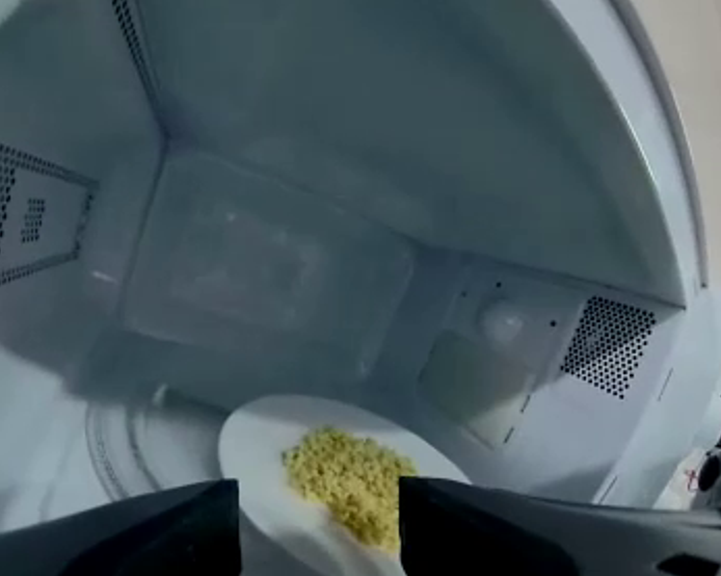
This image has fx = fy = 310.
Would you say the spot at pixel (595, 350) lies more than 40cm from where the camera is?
Nope

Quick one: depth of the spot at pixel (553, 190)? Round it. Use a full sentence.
The spot at pixel (553, 190) appears at a camera distance of 12cm.

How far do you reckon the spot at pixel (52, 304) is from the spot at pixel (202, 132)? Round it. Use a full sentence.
The straight-line distance between the spot at pixel (52, 304) and the spot at pixel (202, 132) is 15cm.

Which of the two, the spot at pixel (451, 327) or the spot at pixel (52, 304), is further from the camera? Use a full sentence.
In this photo, of the spot at pixel (451, 327) and the spot at pixel (52, 304), the more distant one is the spot at pixel (451, 327).

